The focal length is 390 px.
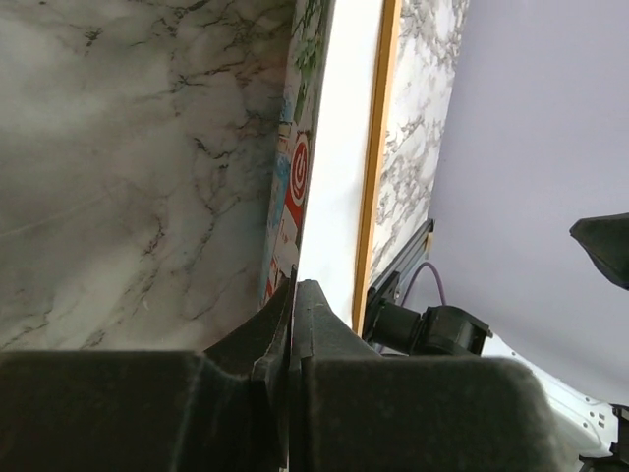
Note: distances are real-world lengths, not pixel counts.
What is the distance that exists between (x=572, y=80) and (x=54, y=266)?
2.327 ft

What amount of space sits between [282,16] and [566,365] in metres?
0.86

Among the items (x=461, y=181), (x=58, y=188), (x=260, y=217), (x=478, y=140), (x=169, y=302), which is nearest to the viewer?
(x=58, y=188)

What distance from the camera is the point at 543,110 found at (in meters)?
0.62

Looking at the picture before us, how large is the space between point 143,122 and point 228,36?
2.46 inches

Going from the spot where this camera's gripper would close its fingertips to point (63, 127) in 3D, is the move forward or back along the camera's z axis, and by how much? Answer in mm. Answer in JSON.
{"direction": "back", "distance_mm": 21}

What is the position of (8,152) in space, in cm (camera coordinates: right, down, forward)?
(-9.5, -2.7, 11.7)

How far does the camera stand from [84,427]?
30mm

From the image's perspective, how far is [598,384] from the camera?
761 mm

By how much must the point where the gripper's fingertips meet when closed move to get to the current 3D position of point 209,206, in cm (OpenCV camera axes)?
(-5.0, -3.7, 5.4)

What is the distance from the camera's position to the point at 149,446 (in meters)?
0.03

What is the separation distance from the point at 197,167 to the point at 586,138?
656 mm

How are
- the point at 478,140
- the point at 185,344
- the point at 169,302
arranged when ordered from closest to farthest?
the point at 169,302 < the point at 185,344 < the point at 478,140

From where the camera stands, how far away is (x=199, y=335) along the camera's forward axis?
0.23 metres

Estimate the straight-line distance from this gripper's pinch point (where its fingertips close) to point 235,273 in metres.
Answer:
0.10

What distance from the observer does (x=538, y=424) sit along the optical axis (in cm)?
3.1

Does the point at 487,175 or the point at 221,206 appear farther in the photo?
the point at 487,175

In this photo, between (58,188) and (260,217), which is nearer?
(58,188)

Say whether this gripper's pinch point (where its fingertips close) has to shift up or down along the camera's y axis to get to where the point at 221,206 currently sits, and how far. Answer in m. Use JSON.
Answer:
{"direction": "up", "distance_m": 0.037}

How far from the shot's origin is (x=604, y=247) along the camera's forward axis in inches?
11.39

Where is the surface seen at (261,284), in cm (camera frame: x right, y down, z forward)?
(-3.6, 2.9, 25.5)

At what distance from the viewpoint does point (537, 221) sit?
691mm

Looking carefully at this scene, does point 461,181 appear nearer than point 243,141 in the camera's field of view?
No

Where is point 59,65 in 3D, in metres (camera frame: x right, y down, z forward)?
(-0.083, -0.057, 0.123)

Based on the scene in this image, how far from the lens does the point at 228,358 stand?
0.07 m

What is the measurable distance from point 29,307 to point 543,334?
0.86m

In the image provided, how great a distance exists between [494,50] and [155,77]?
0.63m
